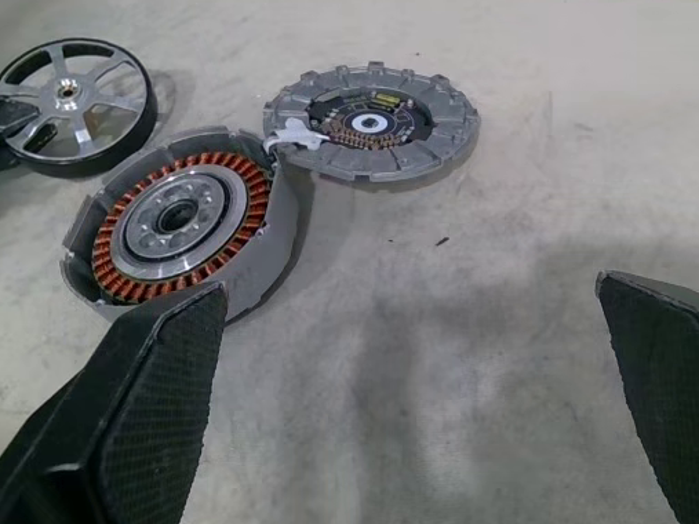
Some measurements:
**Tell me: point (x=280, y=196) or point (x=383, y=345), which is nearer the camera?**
Point (x=383, y=345).

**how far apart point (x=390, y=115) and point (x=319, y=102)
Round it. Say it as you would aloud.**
Three centimetres.

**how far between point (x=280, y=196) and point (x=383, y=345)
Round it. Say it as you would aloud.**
Seven centimetres.

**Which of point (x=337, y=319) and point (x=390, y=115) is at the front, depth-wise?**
Point (x=337, y=319).

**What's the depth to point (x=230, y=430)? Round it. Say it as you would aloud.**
Seventeen centimetres.

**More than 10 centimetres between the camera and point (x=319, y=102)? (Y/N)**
Y.

